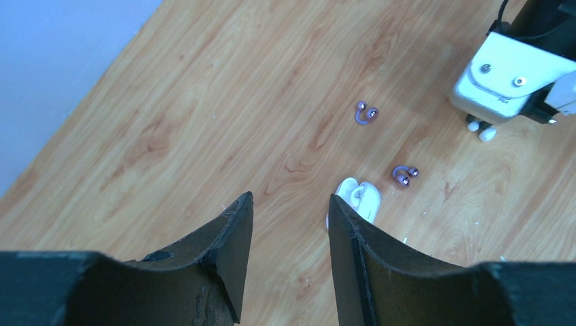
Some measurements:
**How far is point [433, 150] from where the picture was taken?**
344 mm

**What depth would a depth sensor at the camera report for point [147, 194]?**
395 mm

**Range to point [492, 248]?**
311 mm

